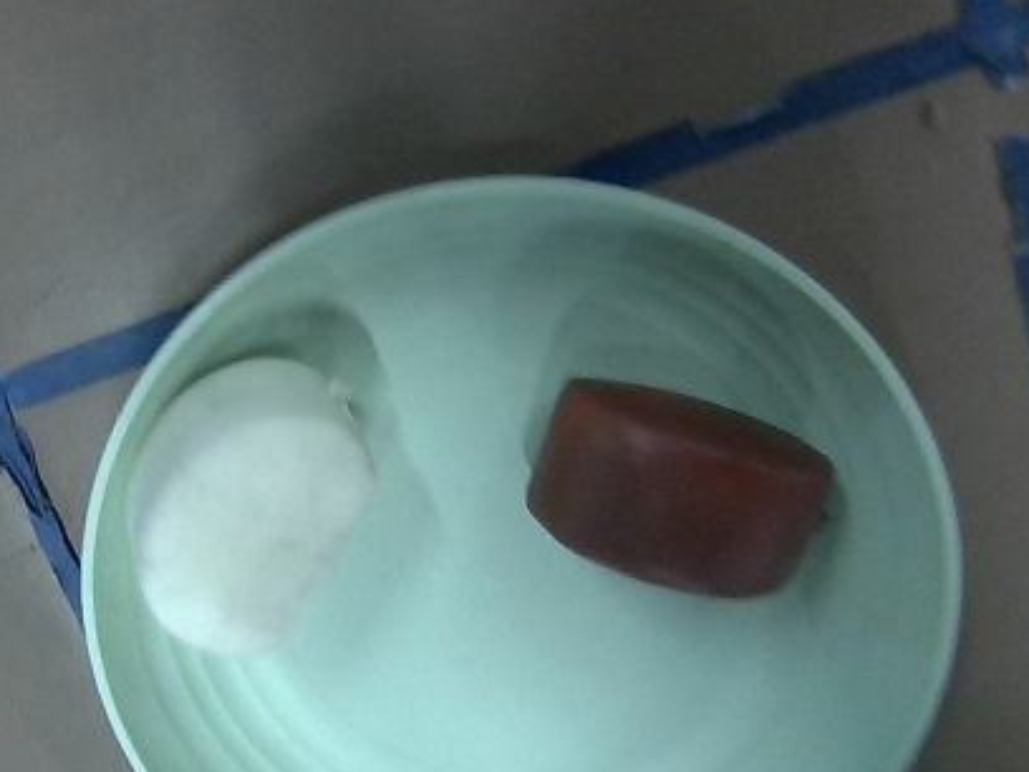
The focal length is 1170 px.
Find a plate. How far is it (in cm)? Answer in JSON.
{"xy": [513, 760], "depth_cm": 28.5}
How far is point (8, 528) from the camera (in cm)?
27.2
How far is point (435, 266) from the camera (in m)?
0.24
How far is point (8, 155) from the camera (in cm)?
24.2
